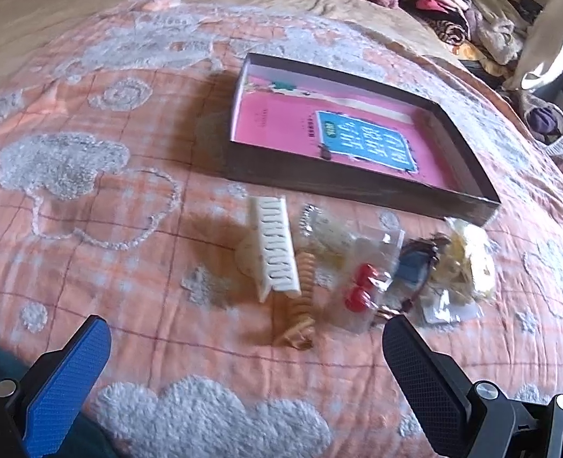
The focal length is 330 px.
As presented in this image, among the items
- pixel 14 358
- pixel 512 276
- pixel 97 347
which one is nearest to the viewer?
pixel 97 347

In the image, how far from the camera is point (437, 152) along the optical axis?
0.423m

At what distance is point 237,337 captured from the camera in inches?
8.30

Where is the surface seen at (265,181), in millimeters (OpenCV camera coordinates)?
(-14, -42, 294)

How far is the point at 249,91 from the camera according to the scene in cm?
40.5

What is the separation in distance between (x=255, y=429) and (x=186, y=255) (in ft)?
0.439

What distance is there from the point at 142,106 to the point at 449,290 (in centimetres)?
37.5

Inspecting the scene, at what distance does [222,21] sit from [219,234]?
0.563m

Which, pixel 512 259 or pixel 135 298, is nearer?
pixel 135 298

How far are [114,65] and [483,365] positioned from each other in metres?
0.573

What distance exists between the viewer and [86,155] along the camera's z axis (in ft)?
0.884

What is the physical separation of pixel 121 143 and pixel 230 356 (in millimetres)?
227

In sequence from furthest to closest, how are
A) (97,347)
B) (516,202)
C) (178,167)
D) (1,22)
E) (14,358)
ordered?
1. (1,22)
2. (516,202)
3. (178,167)
4. (14,358)
5. (97,347)

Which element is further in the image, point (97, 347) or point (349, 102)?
point (349, 102)

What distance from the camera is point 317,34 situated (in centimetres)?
65.4

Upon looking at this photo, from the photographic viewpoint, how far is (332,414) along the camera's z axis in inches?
7.86

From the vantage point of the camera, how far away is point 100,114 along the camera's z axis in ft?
1.040

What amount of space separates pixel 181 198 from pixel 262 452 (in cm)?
20.6

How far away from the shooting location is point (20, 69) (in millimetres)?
365

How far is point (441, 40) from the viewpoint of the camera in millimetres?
1364

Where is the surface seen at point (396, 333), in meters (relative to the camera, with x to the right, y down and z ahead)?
(0.040, 0.036, 0.106)

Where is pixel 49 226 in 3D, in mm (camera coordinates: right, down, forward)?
(-187, -2, 222)

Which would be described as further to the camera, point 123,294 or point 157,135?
point 157,135
